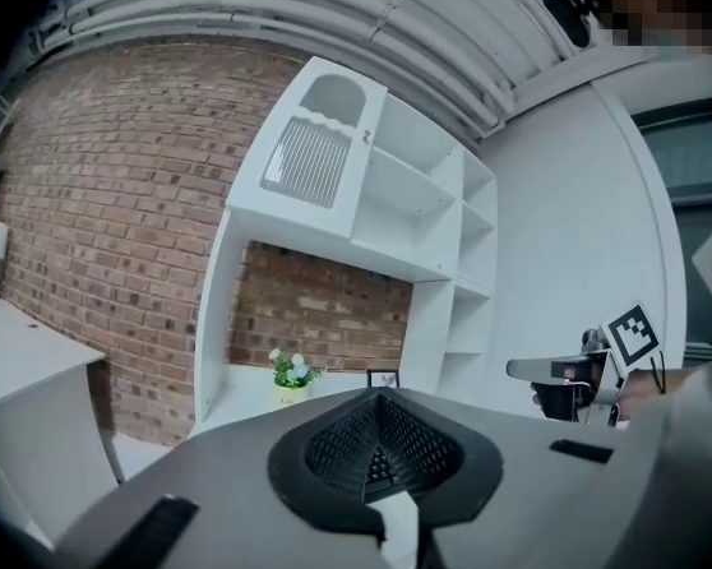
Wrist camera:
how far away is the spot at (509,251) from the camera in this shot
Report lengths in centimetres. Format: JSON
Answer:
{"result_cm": 97.5}
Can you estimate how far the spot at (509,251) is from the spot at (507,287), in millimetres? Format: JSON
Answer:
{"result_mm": 231}
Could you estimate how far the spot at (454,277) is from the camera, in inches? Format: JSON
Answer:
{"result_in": 24.8}
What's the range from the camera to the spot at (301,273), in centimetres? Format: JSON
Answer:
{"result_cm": 74.0}
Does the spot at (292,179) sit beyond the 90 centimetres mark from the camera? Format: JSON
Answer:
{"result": false}
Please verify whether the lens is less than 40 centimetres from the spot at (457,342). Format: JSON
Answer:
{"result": false}
